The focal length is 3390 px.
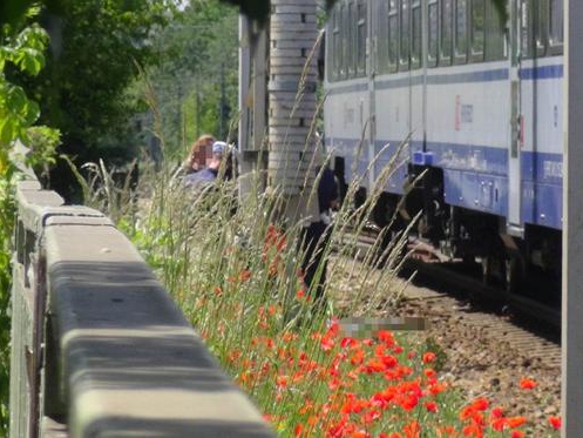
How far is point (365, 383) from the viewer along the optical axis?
14.4 meters

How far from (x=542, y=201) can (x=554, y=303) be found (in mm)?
4539

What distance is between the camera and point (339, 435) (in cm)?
1144

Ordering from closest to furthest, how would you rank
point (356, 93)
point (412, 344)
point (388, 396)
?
point (388, 396), point (412, 344), point (356, 93)

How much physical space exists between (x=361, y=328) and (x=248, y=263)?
525 mm

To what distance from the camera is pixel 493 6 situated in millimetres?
5106

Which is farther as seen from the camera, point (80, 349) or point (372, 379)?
point (372, 379)

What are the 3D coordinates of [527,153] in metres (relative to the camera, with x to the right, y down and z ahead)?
(1.75, -0.49, 25.15)

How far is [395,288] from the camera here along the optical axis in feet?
50.6

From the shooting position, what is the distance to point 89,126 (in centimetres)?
2228

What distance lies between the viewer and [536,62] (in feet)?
80.9

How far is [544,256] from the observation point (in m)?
26.2

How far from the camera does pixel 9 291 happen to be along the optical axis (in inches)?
510

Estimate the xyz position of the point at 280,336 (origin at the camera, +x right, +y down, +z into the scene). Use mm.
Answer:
(-39, 428, 12387)

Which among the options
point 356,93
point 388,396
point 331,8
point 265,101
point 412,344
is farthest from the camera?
point 356,93

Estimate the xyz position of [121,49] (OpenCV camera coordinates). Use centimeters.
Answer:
(-75, -74, 1495)

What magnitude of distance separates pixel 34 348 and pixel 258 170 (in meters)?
6.52

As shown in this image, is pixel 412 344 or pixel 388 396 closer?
pixel 388 396

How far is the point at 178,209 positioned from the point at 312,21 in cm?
622

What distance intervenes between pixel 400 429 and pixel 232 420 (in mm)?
9278

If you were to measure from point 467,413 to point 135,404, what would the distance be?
7.91 meters

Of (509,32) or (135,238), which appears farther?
(135,238)

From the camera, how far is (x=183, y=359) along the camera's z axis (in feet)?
15.1
